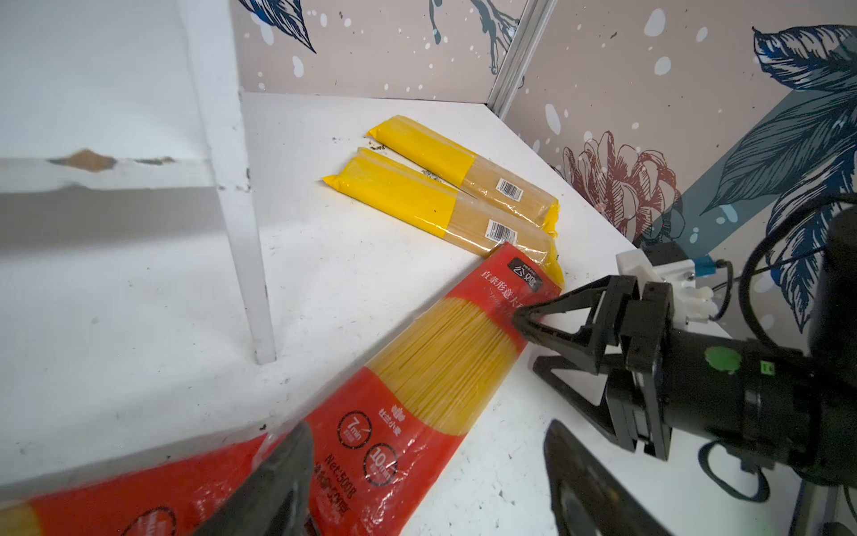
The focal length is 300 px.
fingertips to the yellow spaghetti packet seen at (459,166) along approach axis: 38.6 cm
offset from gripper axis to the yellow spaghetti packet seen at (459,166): 5.4 cm right and 0.7 cm up
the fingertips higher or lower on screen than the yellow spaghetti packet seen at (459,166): lower
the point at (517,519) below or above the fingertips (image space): below
